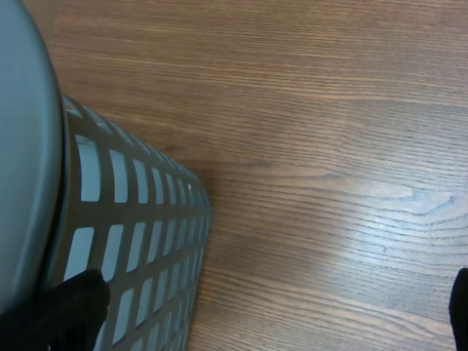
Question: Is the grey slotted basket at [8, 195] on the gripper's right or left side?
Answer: left

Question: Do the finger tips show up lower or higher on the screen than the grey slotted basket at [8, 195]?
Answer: lower

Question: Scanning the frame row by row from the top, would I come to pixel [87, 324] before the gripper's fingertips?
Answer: no

